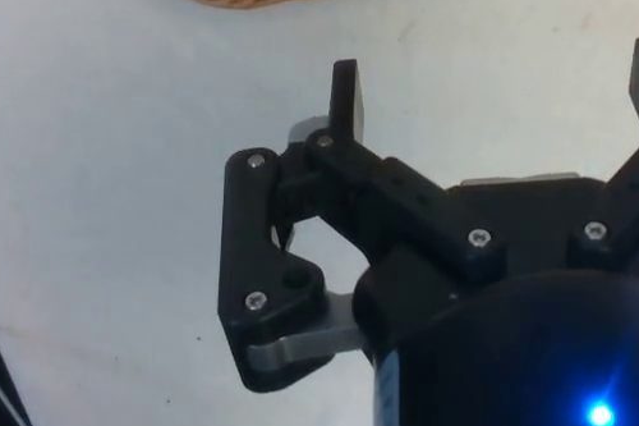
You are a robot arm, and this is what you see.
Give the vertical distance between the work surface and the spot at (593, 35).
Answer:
approx. 0.0 inches
